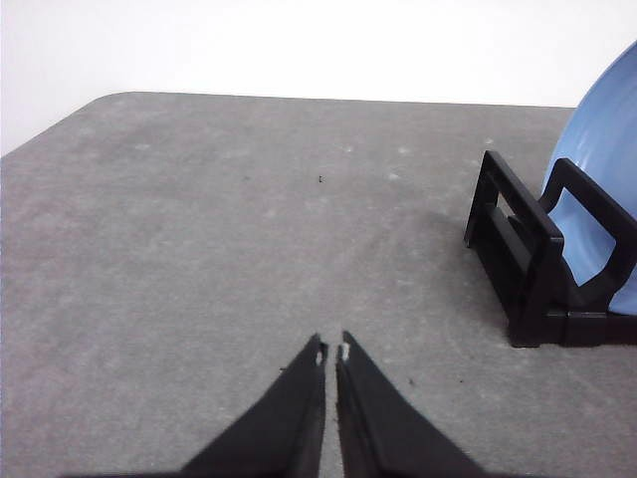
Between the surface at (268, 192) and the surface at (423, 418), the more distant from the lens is the surface at (268, 192).
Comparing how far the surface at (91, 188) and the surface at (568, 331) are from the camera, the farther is the surface at (91, 188).
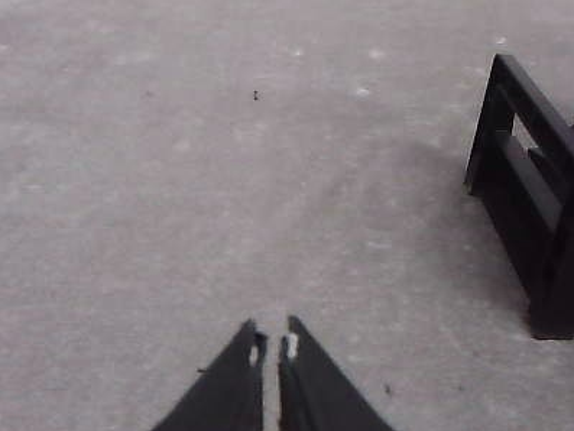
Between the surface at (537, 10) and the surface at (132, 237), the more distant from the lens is the surface at (537, 10).
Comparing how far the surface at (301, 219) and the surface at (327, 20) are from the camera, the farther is the surface at (327, 20).
